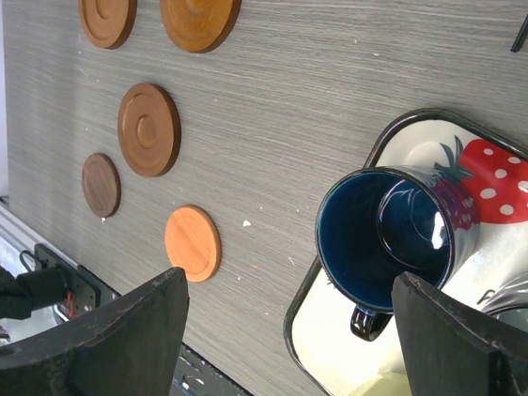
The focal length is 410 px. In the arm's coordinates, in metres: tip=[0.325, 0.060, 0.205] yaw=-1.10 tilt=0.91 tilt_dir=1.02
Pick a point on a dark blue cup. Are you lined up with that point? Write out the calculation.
Dark blue cup: at (397, 220)
Where the gripper would land if lowered vertically: (432, 224)
Error right in the picture ≈ -0.025 m
Error up in the picture ≈ 0.002 m
Picture right, in the arm's axes = (cos(yaw), sin(yaw)) = (cos(-1.10), sin(-1.10)) = (0.454, -0.891)
Picture up, in the arm's axes = (-sin(yaw), cos(yaw)) = (0.891, 0.454)
Move = error right · picture right + error up · picture up = -0.025 · (0.454, -0.891) + 0.002 · (0.891, 0.454) = (-0.010, 0.023) m
Target = tip + move = (0.325, 0.060) + (-0.010, 0.023) = (0.315, 0.083) m
Length of the move = √((-0.010)² + 0.023²) = 0.025 m
Lined up (within 0.02 m)? 0.025 ≥ 0.02, so no
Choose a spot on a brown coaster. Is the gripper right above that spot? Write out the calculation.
Brown coaster: at (198, 21)
Where the gripper would land if lowered vertically: (432, 224)
Error right in the picture ≈ -0.237 m
Error up in the picture ≈ 0.190 m
Picture right, in the arm's axes = (cos(yaw), sin(yaw)) = (cos(-1.10), sin(-1.10)) = (0.454, -0.891)
Picture up, in the arm's axes = (-sin(yaw), cos(yaw)) = (0.891, 0.454)
Move = error right · picture right + error up · picture up = -0.237 · (0.454, -0.891) + 0.190 · (0.891, 0.454) = (0.062, 0.297) m
Target = tip + move = (0.325, 0.060) + (0.062, 0.297) = (0.387, 0.357) m
Length of the move = √(0.062² + 0.297²) = 0.303 m
Lined up (within 0.02 m)? 0.303 ≥ 0.02, so no
